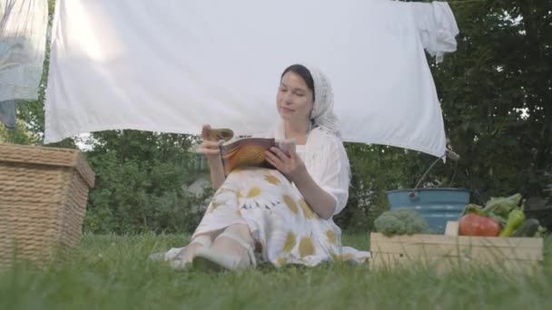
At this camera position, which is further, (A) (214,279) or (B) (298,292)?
(A) (214,279)

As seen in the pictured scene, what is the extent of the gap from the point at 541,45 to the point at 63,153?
343 centimetres

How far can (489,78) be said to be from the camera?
4.13 m

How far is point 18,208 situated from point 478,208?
1064 mm

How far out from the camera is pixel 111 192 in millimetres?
5906

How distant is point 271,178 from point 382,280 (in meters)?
0.69

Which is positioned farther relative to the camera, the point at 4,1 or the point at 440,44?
the point at 440,44

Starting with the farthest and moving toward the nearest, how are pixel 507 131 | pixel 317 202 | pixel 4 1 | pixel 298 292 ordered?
pixel 507 131 → pixel 4 1 → pixel 317 202 → pixel 298 292

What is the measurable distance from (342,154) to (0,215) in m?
1.00

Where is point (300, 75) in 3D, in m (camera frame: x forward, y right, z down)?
(2.10, 0.07, -0.24)

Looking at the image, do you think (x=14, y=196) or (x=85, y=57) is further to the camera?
(x=85, y=57)

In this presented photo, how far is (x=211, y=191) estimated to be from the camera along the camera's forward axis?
19.5 ft

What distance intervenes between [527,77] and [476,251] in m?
2.91

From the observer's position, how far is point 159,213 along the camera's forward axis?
5.68 m

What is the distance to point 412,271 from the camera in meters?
1.28

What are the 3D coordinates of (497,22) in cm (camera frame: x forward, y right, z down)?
(412, 133, -80)

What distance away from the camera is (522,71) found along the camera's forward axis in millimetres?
4145

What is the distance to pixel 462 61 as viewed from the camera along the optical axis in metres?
4.24

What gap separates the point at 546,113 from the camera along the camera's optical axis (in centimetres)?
410

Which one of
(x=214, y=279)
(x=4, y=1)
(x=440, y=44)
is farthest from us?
(x=440, y=44)

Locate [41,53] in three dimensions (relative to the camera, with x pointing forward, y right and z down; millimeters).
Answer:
(2812, -963, -415)

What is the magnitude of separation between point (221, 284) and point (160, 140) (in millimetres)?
5533

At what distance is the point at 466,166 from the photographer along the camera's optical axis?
4148mm
